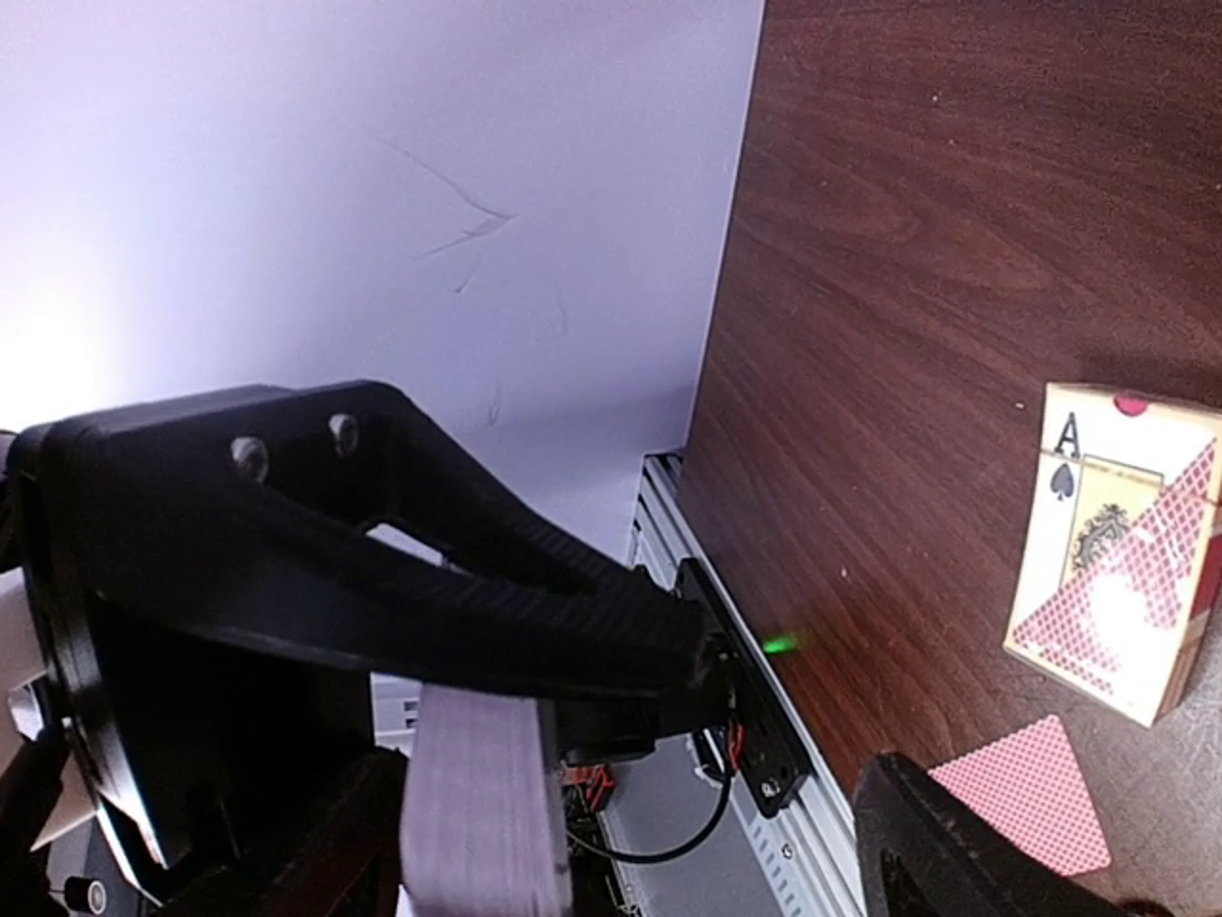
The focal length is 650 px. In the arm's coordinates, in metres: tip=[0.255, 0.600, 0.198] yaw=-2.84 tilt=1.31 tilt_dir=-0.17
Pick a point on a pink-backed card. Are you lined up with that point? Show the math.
Pink-backed card: pixel (1024, 784)
Where the gripper would land if lowered vertically: (631, 800)
Gap right in the picture ≈ -0.058 m (as if seen from straight overhead; perspective puts the point's pixel right of the landing spot)
Gap up in the picture ≈ -0.072 m (as if seen from straight overhead; perspective puts the point's pixel above the landing spot)
Picture right, in the arm's axes = (cos(yaw), sin(yaw)) = (cos(-2.84), sin(-2.84)) = (-0.955, -0.297)
Picture up, in the arm's axes = (-sin(yaw), cos(yaw)) = (0.297, -0.955)
Move = gap right · picture right + gap up · picture up = -0.058 · (-0.955, -0.297) + (-0.072) · (0.297, -0.955) = (0.034, 0.086) m
New position = tip + move = (0.255, 0.600) + (0.034, 0.086) = (0.289, 0.686) m
Distance to move = √(0.034² + 0.086²) = 0.092 m
Lined up (within 0.02 m)? 0.092 ≥ 0.02, so no
